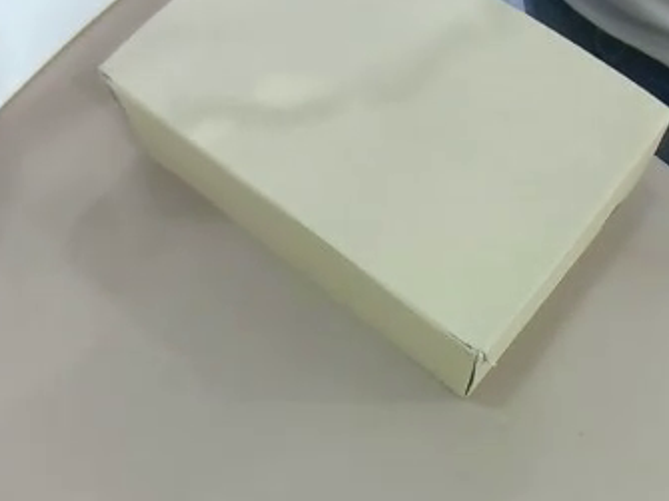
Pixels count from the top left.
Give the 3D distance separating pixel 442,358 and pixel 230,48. Around 0.254 m, point to point.
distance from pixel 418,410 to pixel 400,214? Looks like 0.153 m.
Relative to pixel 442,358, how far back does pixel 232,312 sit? 0.091 m more distance.
